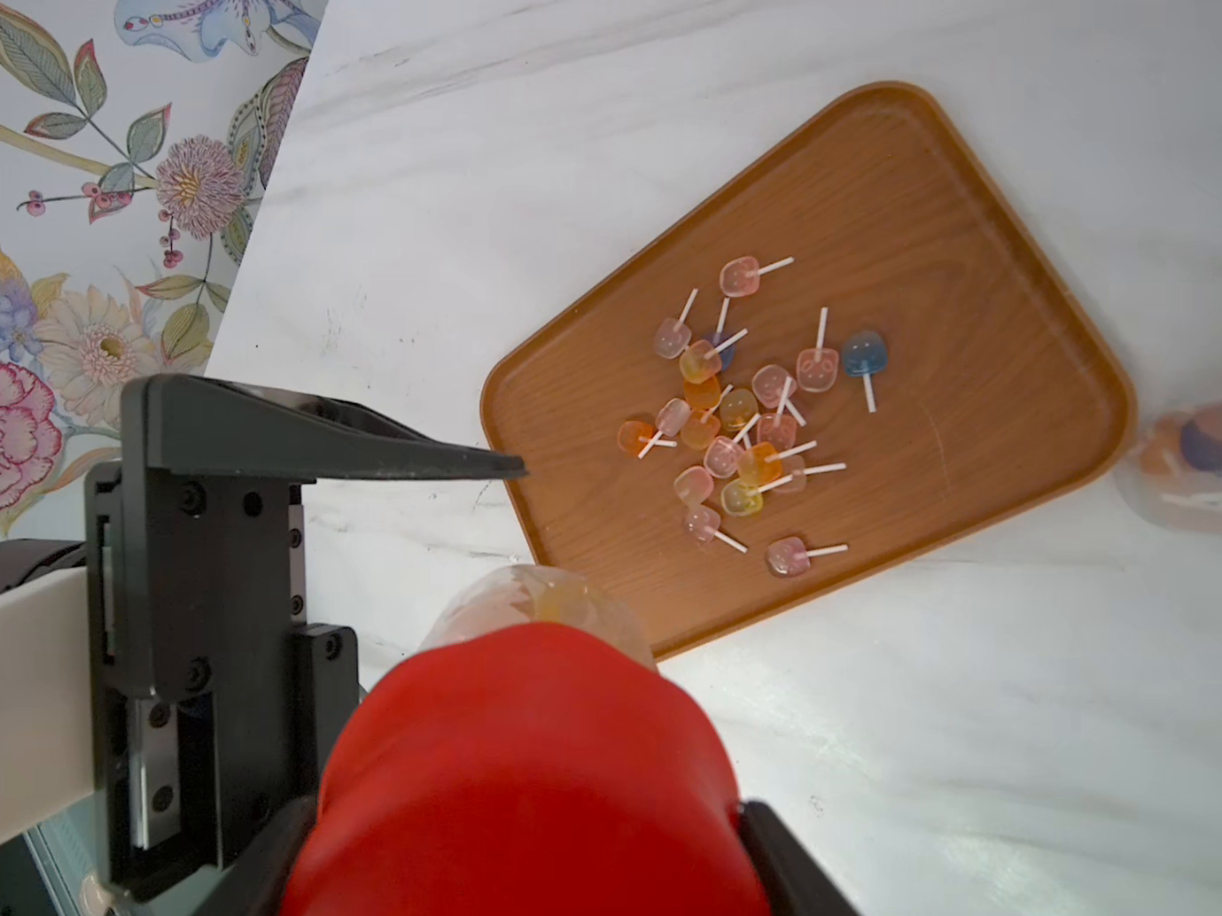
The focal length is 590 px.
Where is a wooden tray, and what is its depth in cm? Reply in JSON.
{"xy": [1000, 423], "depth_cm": 29.0}
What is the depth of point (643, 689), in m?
0.08
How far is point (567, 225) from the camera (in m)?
0.42
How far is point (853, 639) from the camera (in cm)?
32.4
